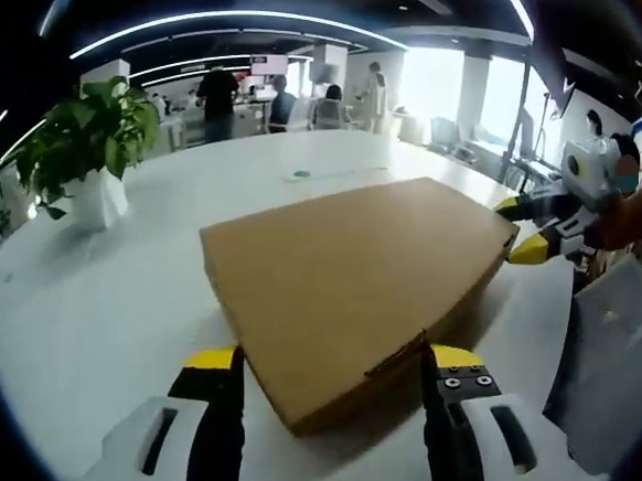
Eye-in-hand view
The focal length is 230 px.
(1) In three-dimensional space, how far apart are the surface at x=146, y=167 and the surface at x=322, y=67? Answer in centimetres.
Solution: 342.5
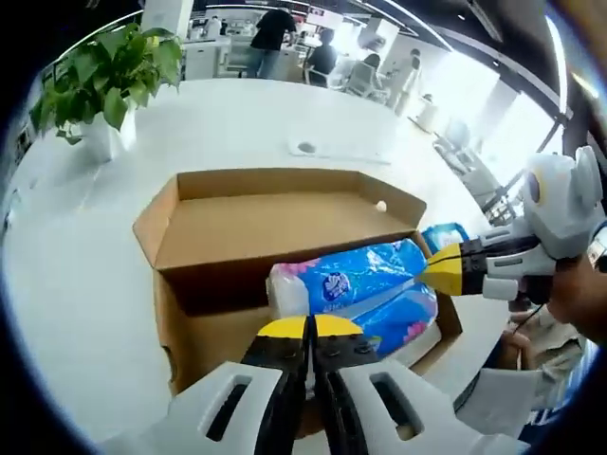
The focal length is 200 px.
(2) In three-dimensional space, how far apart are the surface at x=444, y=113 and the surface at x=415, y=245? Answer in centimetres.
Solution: 479.4
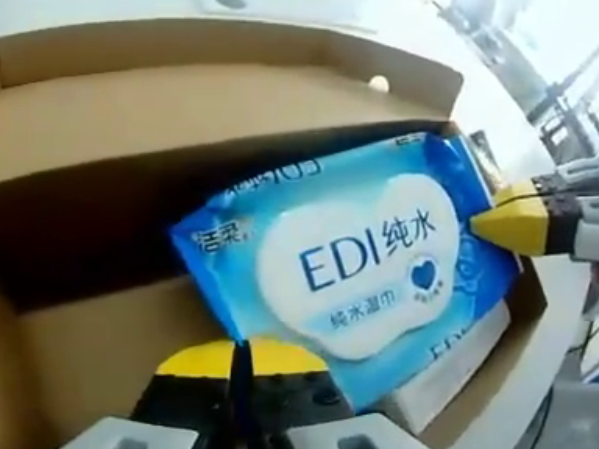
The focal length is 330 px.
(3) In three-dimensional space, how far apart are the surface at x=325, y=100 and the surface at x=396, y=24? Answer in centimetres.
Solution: 49.2
